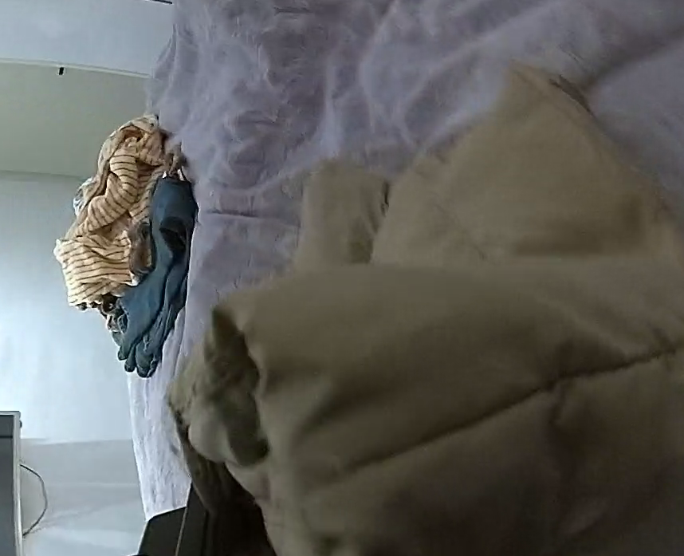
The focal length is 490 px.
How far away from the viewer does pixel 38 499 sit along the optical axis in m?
1.403

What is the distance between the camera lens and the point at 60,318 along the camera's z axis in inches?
81.18

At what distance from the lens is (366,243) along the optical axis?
0.385 metres

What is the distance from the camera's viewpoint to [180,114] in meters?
1.043

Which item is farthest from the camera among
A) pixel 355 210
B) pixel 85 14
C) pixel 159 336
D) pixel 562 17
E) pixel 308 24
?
pixel 85 14

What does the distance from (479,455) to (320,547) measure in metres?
0.031

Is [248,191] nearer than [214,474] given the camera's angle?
No

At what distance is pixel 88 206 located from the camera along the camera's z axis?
115.2cm

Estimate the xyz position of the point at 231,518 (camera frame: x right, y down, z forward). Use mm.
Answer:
(-22, 50, 91)

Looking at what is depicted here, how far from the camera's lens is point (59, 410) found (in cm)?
172.8

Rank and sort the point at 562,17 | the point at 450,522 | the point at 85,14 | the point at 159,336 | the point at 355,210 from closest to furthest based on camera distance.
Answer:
the point at 450,522, the point at 562,17, the point at 355,210, the point at 159,336, the point at 85,14

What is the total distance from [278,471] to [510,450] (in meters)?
0.042

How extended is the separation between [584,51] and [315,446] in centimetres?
28.6

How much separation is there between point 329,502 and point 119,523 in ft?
6.161

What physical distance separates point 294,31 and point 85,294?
2.965 ft

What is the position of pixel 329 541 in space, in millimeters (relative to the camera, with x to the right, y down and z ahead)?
(-1, 41, 69)

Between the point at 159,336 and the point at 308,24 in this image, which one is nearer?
the point at 308,24

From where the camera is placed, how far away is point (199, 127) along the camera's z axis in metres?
0.830

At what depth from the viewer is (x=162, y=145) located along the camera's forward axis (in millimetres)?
1208

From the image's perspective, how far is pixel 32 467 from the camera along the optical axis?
148.1cm

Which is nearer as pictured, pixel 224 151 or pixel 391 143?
pixel 391 143

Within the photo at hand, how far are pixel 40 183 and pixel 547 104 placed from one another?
10.547ft

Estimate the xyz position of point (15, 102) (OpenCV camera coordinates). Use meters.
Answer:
(-1.758, -1.082, 2.191)
